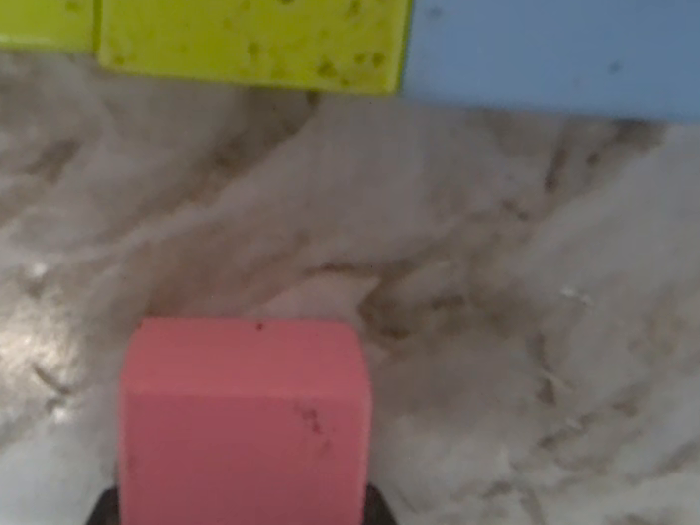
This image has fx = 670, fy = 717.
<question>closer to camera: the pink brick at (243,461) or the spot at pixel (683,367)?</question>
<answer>the pink brick at (243,461)</answer>
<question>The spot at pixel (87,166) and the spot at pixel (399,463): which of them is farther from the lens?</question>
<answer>the spot at pixel (399,463)</answer>
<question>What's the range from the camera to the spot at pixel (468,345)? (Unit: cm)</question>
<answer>around 9.5 centimetres</answer>
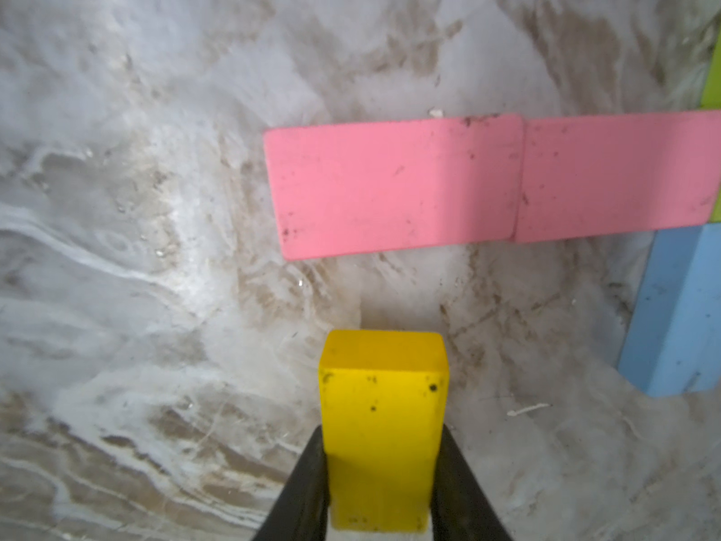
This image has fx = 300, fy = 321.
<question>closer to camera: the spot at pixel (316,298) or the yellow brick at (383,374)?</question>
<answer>the yellow brick at (383,374)</answer>
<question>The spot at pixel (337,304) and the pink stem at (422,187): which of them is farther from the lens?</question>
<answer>the spot at pixel (337,304)</answer>
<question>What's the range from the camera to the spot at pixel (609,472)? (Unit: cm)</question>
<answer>around 13.8 centimetres</answer>
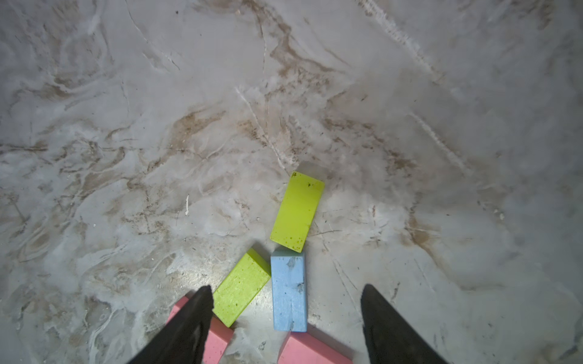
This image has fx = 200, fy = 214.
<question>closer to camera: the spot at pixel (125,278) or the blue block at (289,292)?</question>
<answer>the blue block at (289,292)</answer>
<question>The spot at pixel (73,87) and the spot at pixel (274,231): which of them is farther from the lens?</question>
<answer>the spot at pixel (73,87)</answer>
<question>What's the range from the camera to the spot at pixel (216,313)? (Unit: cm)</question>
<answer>around 18.6 centimetres</answer>
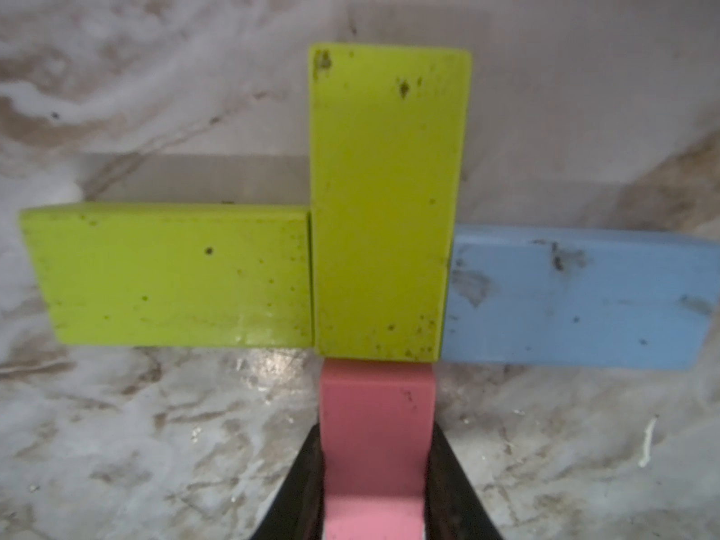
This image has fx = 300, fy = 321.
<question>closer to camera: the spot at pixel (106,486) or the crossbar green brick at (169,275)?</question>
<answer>the crossbar green brick at (169,275)</answer>
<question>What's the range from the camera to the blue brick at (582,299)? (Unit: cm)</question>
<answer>around 6.4 centimetres</answer>
